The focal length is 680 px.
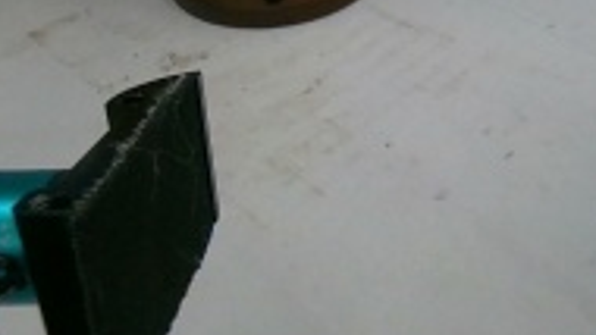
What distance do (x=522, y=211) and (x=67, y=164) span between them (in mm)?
164

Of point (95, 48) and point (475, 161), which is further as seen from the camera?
point (95, 48)

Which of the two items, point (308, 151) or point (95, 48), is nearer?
point (308, 151)

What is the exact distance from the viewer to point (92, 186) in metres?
0.078

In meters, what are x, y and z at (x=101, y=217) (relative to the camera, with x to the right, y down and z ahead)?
(-0.021, 0.005, 0.078)

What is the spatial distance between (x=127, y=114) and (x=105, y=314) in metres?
0.027

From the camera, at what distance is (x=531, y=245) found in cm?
21.0

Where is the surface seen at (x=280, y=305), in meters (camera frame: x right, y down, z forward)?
(-0.004, 0.041, 0.207)

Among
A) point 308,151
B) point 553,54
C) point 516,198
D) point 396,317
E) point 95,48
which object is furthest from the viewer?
point 95,48

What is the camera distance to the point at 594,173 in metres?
0.227

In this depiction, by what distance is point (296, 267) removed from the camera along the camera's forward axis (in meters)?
0.216

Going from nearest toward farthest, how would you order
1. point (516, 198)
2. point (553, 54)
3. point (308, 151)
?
point (516, 198) → point (308, 151) → point (553, 54)

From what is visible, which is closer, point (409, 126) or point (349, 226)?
point (349, 226)

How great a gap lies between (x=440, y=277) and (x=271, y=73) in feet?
0.405

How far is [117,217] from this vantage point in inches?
3.20

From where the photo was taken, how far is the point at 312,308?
205 millimetres

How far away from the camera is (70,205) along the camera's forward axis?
0.244 ft

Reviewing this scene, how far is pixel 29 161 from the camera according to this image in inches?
10.53

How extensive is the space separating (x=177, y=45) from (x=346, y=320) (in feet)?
0.538

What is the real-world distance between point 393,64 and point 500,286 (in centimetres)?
11.8

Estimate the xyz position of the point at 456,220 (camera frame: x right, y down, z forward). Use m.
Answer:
(0.053, 0.018, 0.221)

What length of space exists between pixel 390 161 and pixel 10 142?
5.70 inches

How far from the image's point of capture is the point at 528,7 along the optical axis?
305mm
